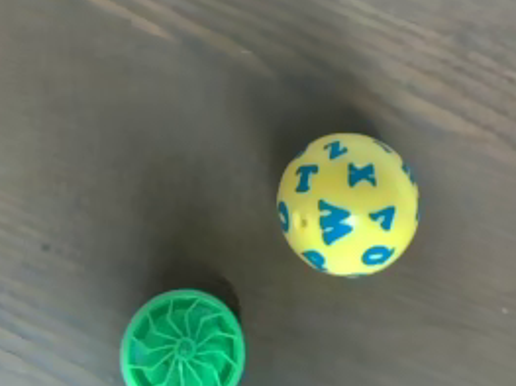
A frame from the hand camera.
What's the minimum gripper opening that fits around the yellow ball?
A) 6.0 centimetres B) 2.9 centimetres
A
How distant is the green ribbed disc at (183, 349) from the yellow ball at (348, 194)?
A) 1.2 centimetres B) 4.8 centimetres C) 9.3 centimetres D) 2.4 centimetres
C
Let me know the depth of the green ribbed disc.
A) 26.3 centimetres B) 50.2 centimetres C) 13.8 centimetres D) 95.7 centimetres
A
